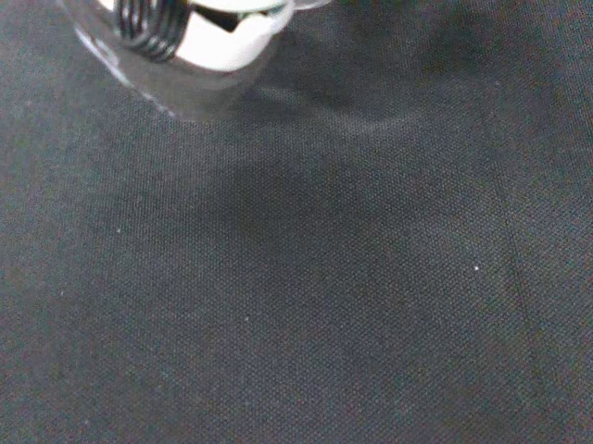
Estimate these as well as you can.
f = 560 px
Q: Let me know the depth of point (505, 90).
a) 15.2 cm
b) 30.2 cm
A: a
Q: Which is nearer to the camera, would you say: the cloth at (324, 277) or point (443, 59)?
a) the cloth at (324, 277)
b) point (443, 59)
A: a
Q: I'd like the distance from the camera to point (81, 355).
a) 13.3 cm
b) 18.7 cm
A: a
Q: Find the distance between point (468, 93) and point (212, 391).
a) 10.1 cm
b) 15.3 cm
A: a
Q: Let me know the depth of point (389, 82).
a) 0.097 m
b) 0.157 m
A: b
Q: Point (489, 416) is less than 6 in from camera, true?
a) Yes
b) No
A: a
